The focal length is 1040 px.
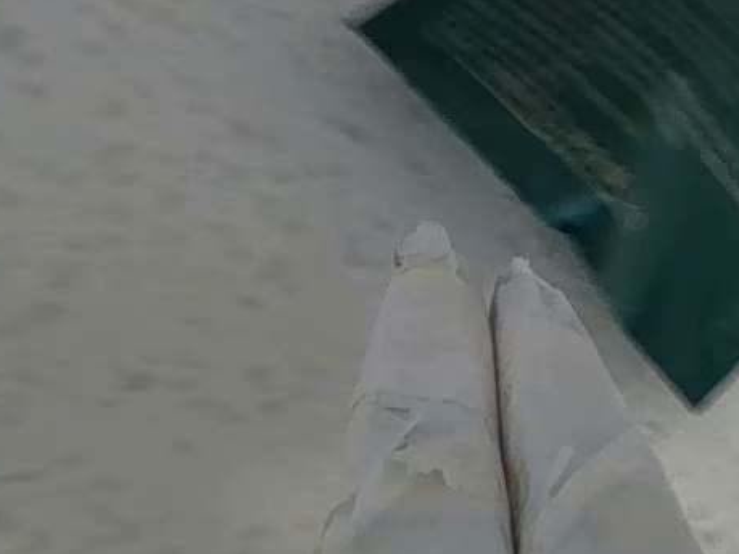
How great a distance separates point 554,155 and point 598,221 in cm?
1.2

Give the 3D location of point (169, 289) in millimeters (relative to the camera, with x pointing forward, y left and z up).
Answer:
(143, 27, -2)

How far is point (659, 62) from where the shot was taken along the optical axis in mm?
165

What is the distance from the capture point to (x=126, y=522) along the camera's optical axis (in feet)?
0.429

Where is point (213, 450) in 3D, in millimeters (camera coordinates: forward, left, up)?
(136, 21, -23)

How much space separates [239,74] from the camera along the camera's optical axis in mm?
158

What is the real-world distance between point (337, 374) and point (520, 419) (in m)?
0.050

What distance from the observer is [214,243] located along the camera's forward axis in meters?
0.147

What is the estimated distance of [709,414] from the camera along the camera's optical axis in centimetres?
15.0

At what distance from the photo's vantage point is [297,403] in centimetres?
14.0

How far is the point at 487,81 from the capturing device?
0.159m

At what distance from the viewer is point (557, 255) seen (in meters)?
0.155

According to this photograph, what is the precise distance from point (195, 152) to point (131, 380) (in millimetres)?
35

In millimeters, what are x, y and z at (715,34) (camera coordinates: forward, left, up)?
(170, -56, 39)

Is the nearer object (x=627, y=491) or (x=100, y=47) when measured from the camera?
(x=627, y=491)

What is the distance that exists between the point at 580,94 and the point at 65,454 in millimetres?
92

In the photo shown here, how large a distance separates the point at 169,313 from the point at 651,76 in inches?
3.26

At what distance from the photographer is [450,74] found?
0.159 meters

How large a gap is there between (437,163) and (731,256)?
0.154 ft
